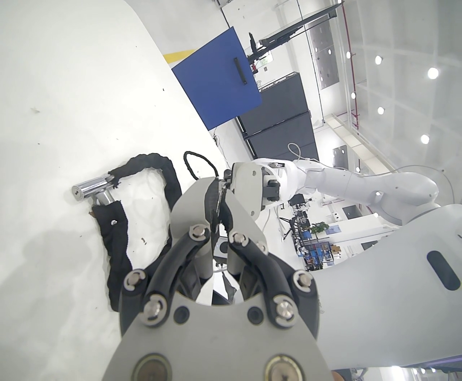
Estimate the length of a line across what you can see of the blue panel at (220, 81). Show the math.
Physical size ≈ 41.0 cm
Endpoints: (201, 47), (240, 114)
Size in pixels = sqrt((240 - 201)^2 + (114 - 47)^2) = 78 px
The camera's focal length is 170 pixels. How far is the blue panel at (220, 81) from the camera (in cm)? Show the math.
Distance = focal length * physical size / size in pixels = 170 * 41.0 / 78 = 89.4 cm
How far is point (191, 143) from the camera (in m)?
0.506
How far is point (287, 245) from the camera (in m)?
5.116
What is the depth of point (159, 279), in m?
0.068
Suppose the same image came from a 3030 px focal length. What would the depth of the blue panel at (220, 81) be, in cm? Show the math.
Distance = focal length * physical size / size in pixels = 3030 * 41.0 / 78 = 1592.7 cm
